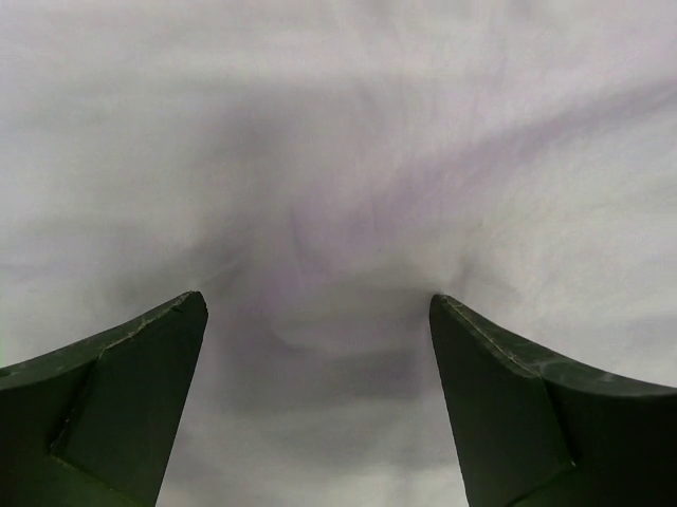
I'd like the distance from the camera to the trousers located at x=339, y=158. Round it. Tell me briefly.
The trousers located at x=339, y=158 sits 0.15 m from the camera.
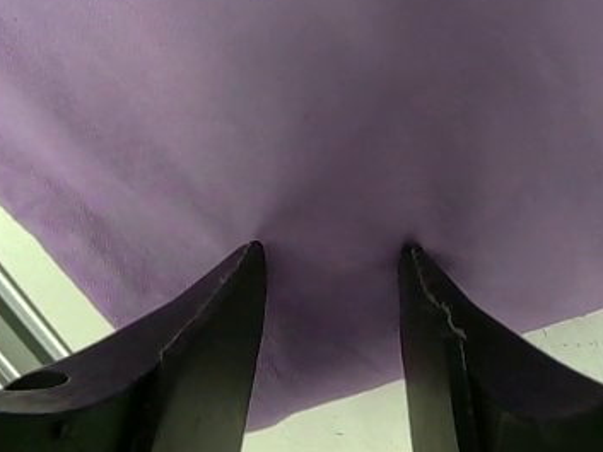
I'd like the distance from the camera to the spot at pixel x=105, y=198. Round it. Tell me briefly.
The spot at pixel x=105, y=198 sits 0.17 m from the camera.
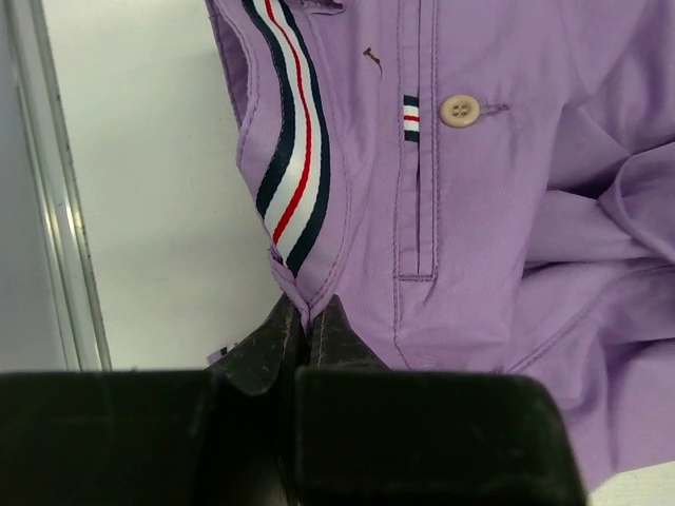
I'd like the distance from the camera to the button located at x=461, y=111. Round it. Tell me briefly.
The button located at x=461, y=111 sits 0.19 m from the camera.
